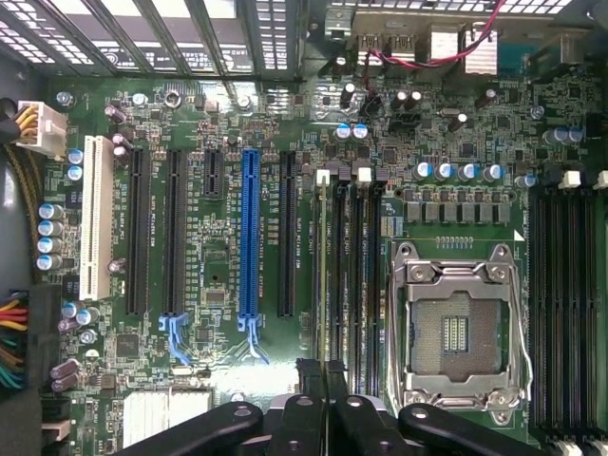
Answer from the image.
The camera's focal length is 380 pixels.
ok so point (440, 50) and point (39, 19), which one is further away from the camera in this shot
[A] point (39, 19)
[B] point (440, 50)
B
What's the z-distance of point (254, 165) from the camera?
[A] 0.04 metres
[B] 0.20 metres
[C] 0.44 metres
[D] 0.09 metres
B
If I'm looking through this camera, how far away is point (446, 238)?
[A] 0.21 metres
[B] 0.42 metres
A
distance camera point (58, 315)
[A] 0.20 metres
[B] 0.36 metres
A
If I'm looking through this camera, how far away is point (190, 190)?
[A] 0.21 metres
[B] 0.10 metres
A
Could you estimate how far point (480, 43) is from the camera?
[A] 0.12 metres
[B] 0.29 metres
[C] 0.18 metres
C
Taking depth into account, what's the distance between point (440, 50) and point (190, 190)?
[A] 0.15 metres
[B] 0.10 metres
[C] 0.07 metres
A
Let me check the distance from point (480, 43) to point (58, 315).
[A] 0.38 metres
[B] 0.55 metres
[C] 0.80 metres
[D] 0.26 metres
D
